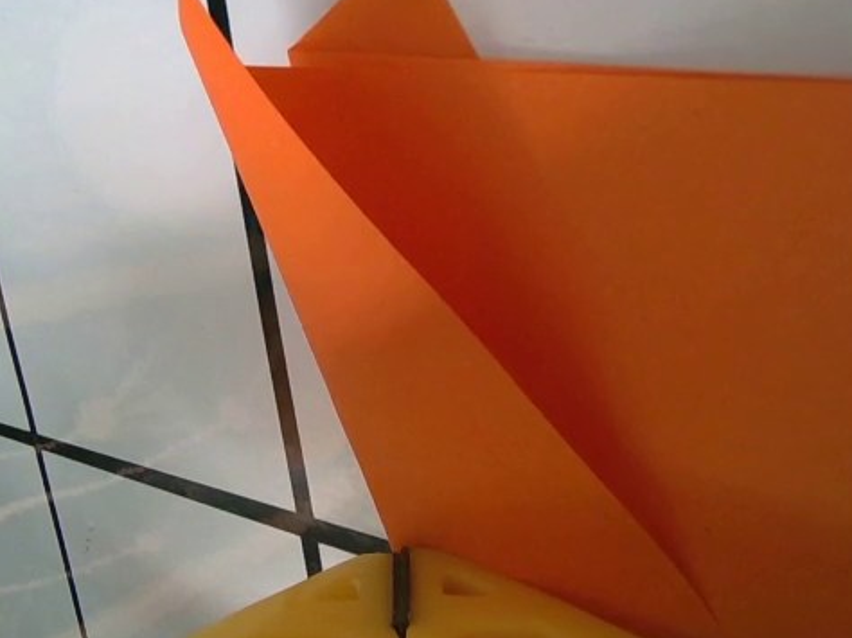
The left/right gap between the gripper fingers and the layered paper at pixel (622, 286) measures 0.021 m to the right.
